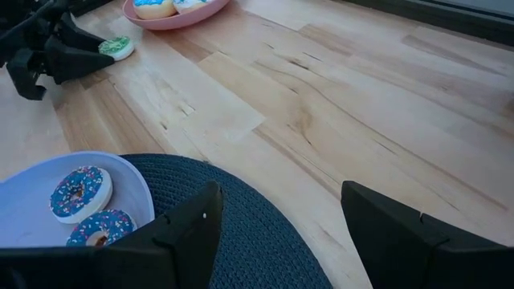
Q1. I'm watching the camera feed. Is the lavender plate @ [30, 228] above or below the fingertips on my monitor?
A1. In the picture, the lavender plate @ [30, 228] is below the fingertips.

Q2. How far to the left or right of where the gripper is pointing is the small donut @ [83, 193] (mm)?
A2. Just about 150 mm left.

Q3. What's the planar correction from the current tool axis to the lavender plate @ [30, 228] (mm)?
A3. Move 200 mm left and 85 mm down.

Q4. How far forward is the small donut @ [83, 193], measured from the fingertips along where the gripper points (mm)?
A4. The small donut @ [83, 193] is 84 mm ahead.

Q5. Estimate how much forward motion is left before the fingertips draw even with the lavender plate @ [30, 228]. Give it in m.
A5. 0.082 m.

